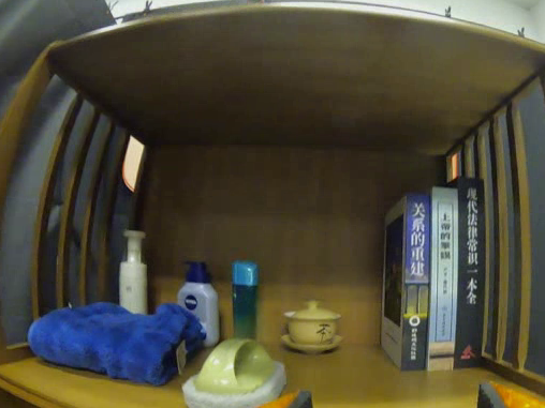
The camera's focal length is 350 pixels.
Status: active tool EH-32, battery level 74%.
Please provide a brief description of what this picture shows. The picture shows a brown wooden shelf with slatted sides, on which various household items are arranged.
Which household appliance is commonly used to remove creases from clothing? An iron.
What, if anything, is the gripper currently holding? Nothing.
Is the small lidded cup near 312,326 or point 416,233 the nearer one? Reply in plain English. It's point 416,233.
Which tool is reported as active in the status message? EH-32
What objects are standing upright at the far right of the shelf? They are books.
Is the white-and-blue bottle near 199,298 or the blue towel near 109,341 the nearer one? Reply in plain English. The closer one is the blue towel.
